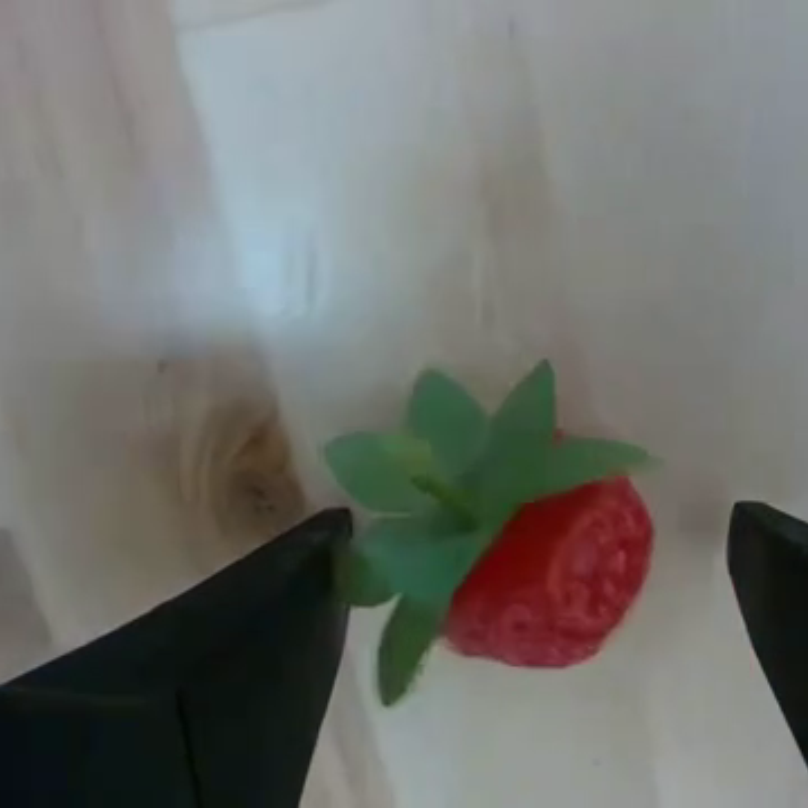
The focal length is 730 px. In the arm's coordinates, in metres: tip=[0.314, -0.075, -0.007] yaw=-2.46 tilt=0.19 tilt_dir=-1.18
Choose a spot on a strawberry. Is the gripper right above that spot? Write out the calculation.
Strawberry: at (517, 551)
Going straight down, the gripper lands at: (536, 538)
Offset right in the picture ≈ -0.004 m
Offset up in the picture ≈ 0.001 m
Picture right, in the arm's axes = (cos(yaw), sin(yaw)) = (cos(-2.46), sin(-2.46)) = (-0.777, -0.630)
Picture up, in the arm's axes = (-sin(yaw), cos(yaw)) = (0.630, -0.777)
Move = offset right * picture right + offset up * picture up = -0.004 * (-0.777, -0.630) + 0.001 * (0.630, -0.777) = (0.004, 0.002) m
Goal = tip + move = (0.314, -0.075) + (0.004, 0.002) = (0.318, -0.073) m
Distance to move = sqrt(0.004^2 + 0.002^2) = 0.004 m
Lined up (within 0.02 m)? 0.004 < 0.02, so yes
